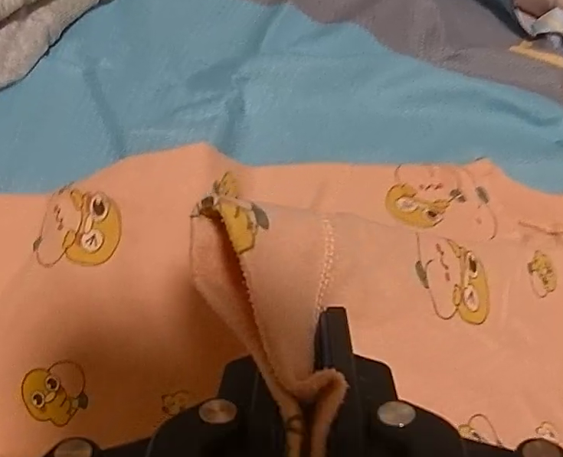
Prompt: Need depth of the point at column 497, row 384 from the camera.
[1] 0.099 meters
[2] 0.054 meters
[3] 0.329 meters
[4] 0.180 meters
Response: 4

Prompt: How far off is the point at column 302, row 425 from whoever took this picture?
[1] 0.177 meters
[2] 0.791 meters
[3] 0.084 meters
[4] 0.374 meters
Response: 3

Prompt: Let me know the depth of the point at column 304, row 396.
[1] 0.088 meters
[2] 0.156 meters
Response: 1

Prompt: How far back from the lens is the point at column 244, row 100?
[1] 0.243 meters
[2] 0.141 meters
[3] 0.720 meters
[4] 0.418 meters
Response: 1

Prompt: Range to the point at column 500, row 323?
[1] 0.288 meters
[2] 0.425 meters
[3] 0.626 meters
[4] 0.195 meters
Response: 4

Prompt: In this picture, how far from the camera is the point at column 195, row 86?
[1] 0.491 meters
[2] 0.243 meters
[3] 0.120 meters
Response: 2

